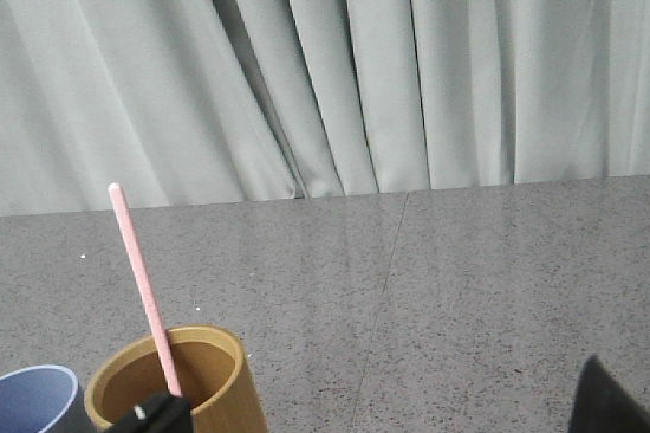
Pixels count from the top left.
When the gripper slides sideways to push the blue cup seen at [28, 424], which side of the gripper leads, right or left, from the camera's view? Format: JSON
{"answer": "left"}
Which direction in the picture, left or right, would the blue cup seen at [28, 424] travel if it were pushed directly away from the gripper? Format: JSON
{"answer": "left"}
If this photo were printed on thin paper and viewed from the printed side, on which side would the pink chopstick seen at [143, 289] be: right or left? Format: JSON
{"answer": "left"}
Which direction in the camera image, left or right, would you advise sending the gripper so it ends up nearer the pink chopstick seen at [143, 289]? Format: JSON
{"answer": "left"}
